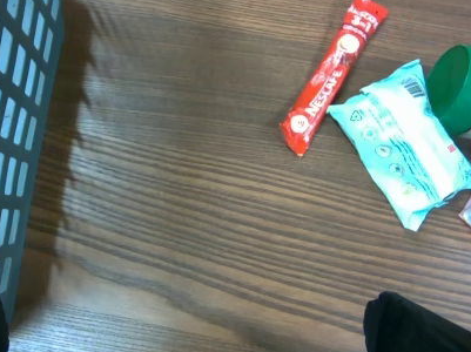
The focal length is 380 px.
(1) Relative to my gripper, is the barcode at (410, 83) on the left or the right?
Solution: right
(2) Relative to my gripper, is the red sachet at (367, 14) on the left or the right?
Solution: right
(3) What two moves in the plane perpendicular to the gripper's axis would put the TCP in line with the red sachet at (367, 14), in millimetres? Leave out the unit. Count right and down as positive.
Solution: [155, -55]
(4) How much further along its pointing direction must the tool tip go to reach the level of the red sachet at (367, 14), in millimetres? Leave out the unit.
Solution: 292
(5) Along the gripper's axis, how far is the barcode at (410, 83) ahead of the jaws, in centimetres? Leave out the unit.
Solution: 23.3
